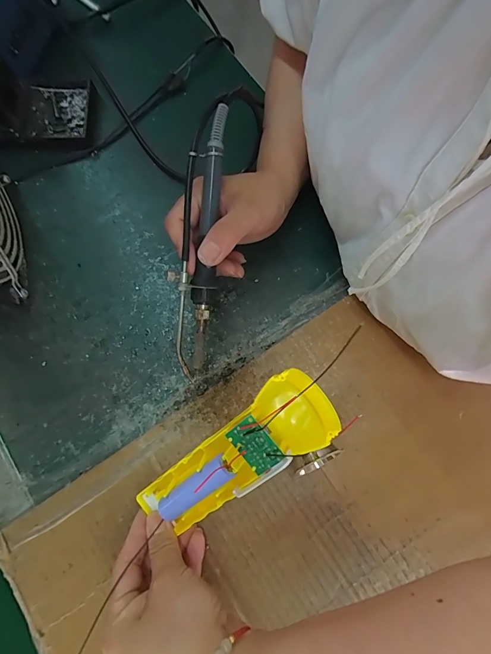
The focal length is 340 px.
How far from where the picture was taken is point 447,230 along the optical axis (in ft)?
0.658

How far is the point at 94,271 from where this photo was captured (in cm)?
31.8

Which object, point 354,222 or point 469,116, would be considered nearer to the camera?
point 469,116

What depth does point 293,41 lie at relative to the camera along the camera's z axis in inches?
10.86

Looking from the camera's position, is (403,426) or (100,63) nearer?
(403,426)

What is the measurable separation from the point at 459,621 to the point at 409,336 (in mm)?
167

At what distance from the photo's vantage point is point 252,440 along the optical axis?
220 millimetres

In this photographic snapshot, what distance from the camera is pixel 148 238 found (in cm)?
32.8

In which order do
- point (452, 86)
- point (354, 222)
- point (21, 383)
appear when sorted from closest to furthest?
1. point (452, 86)
2. point (354, 222)
3. point (21, 383)

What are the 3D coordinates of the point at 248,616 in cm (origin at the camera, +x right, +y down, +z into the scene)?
(0.2, 21.6, 25.5)

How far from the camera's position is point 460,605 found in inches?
6.22

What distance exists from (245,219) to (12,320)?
0.727 ft

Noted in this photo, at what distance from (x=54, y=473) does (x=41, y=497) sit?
0.019 metres

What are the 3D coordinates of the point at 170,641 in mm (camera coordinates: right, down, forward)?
(-39, 165, 179)

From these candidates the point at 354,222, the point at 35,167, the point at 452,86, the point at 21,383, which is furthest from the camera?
the point at 35,167

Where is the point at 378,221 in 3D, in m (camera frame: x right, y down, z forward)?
(0.093, -0.073, 0.237)

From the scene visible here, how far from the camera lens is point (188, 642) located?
7.02 inches

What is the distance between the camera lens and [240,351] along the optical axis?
307 mm

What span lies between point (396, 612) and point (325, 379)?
15.9cm

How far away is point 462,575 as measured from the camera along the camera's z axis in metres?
0.170

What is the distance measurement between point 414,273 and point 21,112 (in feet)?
1.177

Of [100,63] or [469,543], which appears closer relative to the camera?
[469,543]

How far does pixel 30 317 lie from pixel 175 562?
0.231 meters
